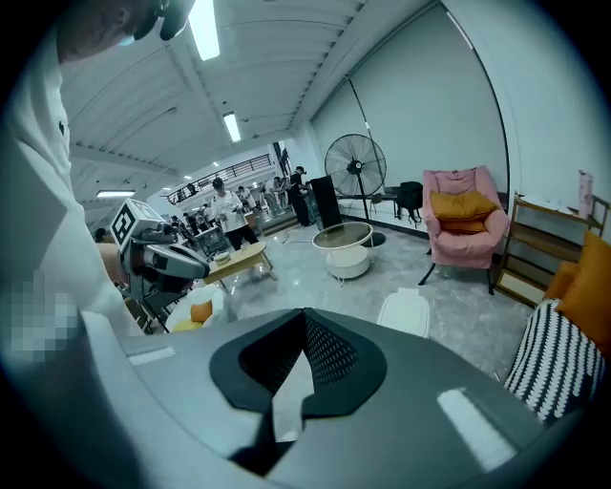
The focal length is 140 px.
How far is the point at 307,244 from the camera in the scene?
2679mm

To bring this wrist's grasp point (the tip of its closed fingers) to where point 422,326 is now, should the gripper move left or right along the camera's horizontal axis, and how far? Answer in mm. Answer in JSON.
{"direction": "right", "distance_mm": 477}

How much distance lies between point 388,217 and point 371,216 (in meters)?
0.376

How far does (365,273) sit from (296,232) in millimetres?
2382

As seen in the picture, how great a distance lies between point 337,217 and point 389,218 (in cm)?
95.8

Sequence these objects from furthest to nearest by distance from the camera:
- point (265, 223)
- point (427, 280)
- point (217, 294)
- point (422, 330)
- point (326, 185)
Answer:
1. point (265, 223)
2. point (326, 185)
3. point (217, 294)
4. point (427, 280)
5. point (422, 330)

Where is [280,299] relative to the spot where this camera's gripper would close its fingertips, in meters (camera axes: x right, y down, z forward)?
(-0.258, 0.602, 1.378)

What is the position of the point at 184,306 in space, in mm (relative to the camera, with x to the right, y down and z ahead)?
(-1333, 744, 1239)

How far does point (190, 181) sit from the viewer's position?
5696 mm

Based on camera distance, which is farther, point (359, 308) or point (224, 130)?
point (224, 130)

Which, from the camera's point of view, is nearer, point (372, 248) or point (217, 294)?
point (217, 294)

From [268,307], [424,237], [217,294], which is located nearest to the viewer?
[217,294]

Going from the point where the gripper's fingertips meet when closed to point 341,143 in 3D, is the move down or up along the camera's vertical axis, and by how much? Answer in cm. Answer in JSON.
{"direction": "up", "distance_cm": 121.2}

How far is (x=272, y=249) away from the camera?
2986 mm

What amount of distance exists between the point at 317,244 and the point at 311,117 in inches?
142.27

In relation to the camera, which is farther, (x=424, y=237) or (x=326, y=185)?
(x=326, y=185)

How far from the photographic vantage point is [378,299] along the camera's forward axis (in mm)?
1075

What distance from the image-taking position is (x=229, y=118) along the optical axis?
6.166ft

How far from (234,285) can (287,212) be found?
3.150 m

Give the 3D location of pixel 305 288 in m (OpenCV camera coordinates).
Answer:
(0.015, 0.545, 1.526)

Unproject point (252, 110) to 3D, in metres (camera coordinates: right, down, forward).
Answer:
(-1.108, -2.750, 2.349)

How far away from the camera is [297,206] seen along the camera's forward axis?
379.4 cm

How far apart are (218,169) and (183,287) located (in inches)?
307.80

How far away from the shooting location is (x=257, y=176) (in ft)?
21.862

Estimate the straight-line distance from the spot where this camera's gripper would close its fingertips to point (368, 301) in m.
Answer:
1.230

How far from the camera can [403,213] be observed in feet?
5.751

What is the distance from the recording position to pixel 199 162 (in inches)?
136.69
